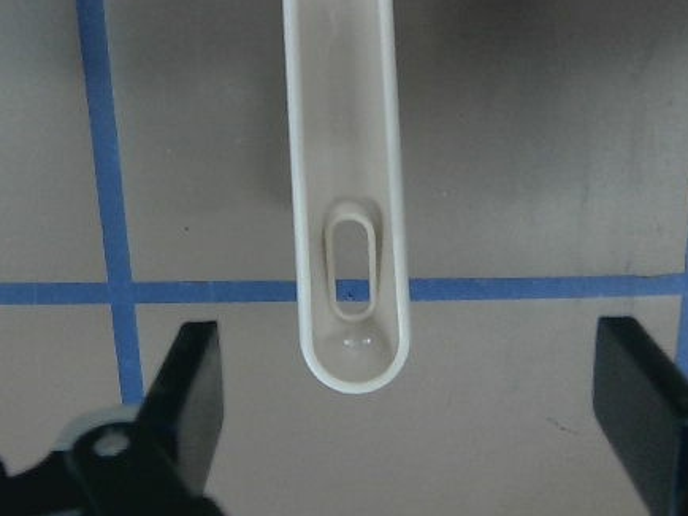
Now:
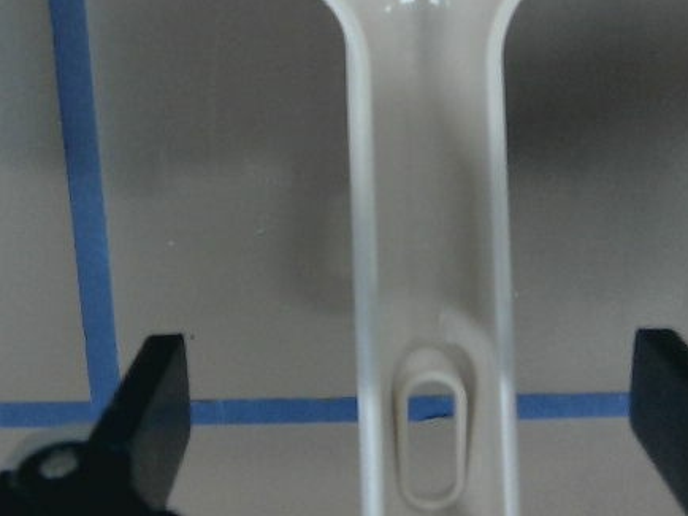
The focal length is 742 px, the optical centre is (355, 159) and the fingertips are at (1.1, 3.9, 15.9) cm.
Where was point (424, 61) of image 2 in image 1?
out of view
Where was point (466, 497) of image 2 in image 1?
[378, 313]
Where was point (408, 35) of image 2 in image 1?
out of view
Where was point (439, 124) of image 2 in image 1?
[351, 40]
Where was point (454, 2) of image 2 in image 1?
out of view
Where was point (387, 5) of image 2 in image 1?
out of view
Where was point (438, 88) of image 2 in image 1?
[350, 13]
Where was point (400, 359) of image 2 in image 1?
[328, 208]
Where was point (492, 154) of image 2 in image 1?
[387, 53]
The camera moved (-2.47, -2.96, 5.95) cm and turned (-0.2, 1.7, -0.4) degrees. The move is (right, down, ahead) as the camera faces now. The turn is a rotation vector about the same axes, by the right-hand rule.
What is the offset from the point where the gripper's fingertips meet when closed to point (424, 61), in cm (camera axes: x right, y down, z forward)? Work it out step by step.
Match in image 1: out of view, so can't triangulate
Estimated depth: about 14.7 cm
Right of the camera = (x - centre x) * depth / focal length = (424 - 355) * 14.7 / 742 = 1.4 cm
Down from the camera = (y - centre y) * depth / focal length = (61 - 159) * 14.7 / 742 = -1.9 cm
Offset = (right, down, depth) - fingertips = (1.4, -1.9, 14.7) - (1.1, 3.9, 15.9) = (0.3, -5.8, -1.2) cm
Between the fingers? no
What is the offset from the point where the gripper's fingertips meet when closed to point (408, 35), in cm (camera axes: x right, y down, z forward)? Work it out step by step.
Match in image 1: out of view, so can't triangulate
Estimated depth: about 14.6 cm
Right of the camera = (x - centre x) * depth / focal length = (408 - 355) * 14.6 / 742 = 1.0 cm
Down from the camera = (y - centre y) * depth / focal length = (35 - 159) * 14.6 / 742 = -2.4 cm
Offset = (right, down, depth) - fingertips = (1.0, -2.4, 14.6) - (1.1, 3.9, 15.9) = (-0.1, -6.3, -1.3) cm
Between the fingers? no
